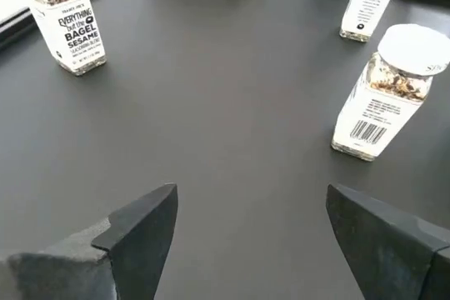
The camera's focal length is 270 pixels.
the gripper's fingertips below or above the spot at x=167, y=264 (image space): above
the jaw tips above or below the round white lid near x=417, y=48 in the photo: below
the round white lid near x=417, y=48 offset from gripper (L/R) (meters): right by 0.118
